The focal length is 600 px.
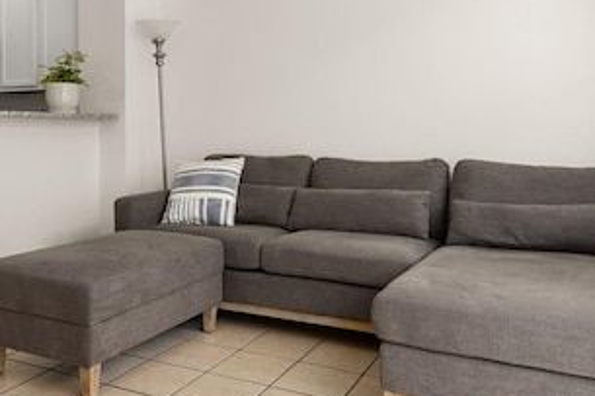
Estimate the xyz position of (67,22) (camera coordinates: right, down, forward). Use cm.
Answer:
(-171, -130, 421)

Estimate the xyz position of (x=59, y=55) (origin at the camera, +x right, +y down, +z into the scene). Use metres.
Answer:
(-1.79, -1.07, 4.27)

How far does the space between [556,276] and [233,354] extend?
144 centimetres

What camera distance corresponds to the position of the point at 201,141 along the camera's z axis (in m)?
4.23

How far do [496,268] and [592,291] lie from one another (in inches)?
15.9

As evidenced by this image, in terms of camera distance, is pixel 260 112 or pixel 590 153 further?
pixel 260 112

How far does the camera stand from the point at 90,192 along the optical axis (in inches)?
161

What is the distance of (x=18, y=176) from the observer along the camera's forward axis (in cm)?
350

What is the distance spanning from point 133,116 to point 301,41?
4.16ft

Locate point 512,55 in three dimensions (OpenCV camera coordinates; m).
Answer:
(1.18, -0.80, 3.38)

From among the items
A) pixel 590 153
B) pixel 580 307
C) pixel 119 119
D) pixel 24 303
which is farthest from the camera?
pixel 119 119

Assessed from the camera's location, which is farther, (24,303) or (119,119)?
(119,119)

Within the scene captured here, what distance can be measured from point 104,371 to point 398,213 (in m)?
1.65

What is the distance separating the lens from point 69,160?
152 inches

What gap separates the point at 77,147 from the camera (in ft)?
12.9

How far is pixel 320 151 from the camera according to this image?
3.88 metres

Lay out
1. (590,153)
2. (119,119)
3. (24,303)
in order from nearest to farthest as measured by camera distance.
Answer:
1. (24,303)
2. (590,153)
3. (119,119)

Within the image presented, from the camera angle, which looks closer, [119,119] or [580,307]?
[580,307]

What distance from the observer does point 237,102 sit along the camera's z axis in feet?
13.4

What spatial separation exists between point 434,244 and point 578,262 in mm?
733

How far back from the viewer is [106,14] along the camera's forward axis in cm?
395

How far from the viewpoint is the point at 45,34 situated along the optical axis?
429 cm

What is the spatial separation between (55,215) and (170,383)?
1777 millimetres
